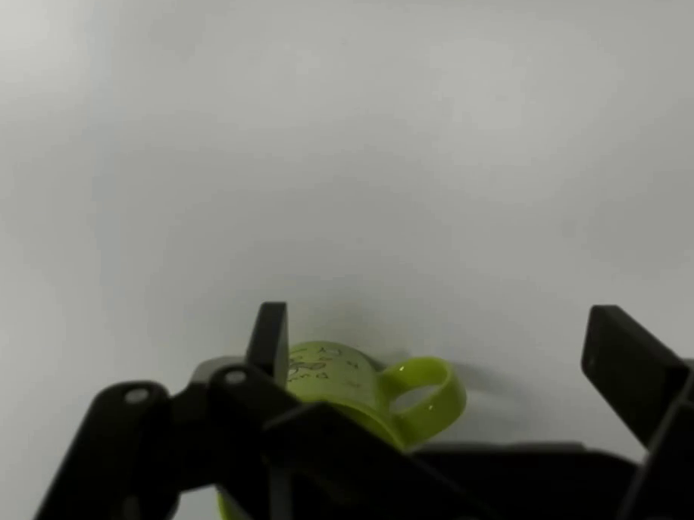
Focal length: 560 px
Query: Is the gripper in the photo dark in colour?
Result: Yes, the gripper is black.
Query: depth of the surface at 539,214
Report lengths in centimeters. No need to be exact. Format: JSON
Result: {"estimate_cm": 32}
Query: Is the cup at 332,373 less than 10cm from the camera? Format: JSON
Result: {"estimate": false}
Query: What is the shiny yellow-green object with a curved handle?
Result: A mug.
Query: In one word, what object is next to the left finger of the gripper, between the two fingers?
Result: Mug
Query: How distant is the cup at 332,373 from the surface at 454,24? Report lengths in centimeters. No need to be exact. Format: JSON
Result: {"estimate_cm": 20}
